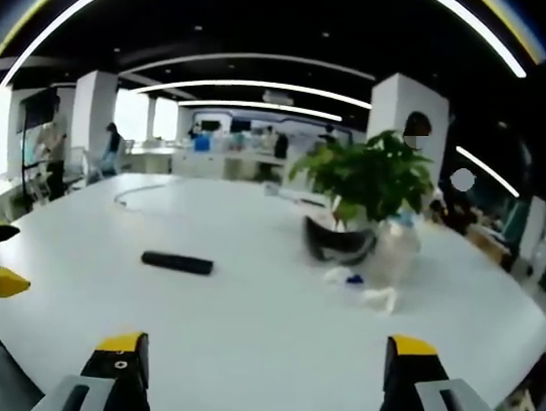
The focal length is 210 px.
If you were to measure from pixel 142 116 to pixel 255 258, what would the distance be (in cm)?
544.5

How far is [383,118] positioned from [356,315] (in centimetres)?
325.3

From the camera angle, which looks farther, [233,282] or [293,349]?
[233,282]

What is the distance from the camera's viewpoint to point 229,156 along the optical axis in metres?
2.81

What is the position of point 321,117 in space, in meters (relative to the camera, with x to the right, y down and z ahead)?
(1.132, -2.100, 4.643)

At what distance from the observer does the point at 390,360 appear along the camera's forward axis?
67 millimetres

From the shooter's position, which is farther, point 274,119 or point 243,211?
point 274,119

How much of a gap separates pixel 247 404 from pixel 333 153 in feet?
1.77

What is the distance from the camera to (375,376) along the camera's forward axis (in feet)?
0.60

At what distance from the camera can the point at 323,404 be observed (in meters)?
0.15

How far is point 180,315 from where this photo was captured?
0.822 ft

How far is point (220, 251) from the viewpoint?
442 millimetres

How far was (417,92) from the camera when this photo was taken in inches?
85.46

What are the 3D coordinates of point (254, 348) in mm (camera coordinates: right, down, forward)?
(-22, 177, 222)

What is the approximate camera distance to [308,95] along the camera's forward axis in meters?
4.53

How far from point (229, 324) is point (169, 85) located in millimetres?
5445

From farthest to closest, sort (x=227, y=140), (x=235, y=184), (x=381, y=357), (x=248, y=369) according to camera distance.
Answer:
(x=227, y=140), (x=235, y=184), (x=381, y=357), (x=248, y=369)
